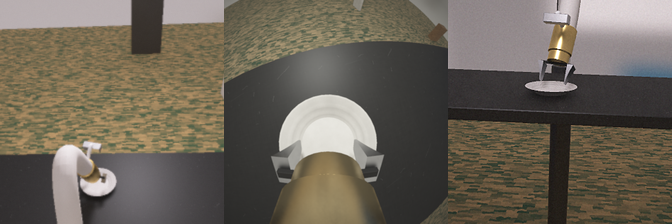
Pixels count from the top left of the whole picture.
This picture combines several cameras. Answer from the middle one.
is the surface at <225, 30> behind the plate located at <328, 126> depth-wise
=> Yes.
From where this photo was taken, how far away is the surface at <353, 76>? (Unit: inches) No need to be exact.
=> Approx. 8 inches.
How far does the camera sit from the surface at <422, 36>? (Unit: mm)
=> Approx. 1640 millimetres.
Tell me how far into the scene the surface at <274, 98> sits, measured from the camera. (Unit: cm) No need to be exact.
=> Approx. 18 centimetres.
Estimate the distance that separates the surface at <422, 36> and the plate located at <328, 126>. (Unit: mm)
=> Approx. 2892 millimetres.
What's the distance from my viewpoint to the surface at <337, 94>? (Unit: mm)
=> Approx. 194 millimetres.
